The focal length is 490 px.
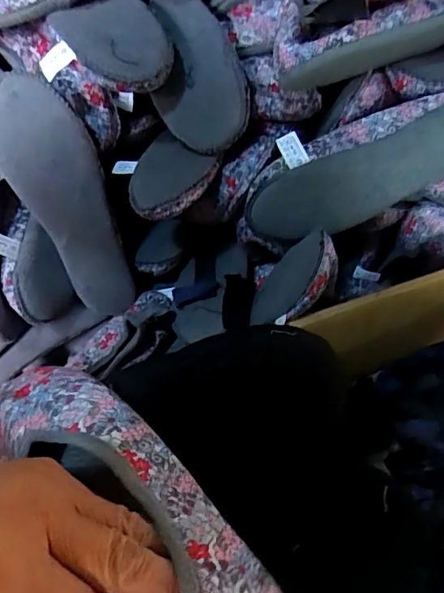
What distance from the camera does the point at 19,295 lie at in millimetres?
529

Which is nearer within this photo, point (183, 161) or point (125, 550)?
point (125, 550)

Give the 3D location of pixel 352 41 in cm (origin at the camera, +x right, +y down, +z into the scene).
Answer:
(11.1, -21.4, 41.6)

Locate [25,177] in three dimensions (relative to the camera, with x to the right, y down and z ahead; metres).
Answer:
(-0.190, -0.115, 0.490)

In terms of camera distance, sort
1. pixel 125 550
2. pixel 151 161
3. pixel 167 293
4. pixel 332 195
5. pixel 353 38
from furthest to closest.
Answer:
pixel 167 293
pixel 151 161
pixel 332 195
pixel 353 38
pixel 125 550

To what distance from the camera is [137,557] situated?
0.185 m

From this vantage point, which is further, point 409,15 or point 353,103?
point 353,103

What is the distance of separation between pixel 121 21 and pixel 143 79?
54 millimetres

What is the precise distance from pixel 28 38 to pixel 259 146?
0.789ft

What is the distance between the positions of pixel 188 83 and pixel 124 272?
209 mm

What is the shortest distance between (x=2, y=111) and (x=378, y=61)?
351mm

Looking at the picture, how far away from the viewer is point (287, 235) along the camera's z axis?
1.669ft

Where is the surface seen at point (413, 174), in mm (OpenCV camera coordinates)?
(184, -116, 465)

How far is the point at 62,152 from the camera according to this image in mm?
476

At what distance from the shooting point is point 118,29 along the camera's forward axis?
41.7cm

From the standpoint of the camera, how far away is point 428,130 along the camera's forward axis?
0.445 m

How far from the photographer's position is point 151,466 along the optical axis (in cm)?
26.1

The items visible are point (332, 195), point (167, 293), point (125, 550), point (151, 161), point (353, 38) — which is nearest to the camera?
point (125, 550)

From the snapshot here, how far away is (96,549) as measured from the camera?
180 mm

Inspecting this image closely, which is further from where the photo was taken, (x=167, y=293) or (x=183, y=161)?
(x=167, y=293)

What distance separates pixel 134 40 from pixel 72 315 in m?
0.325

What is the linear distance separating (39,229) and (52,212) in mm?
27

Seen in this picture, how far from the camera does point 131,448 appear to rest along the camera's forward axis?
0.272m
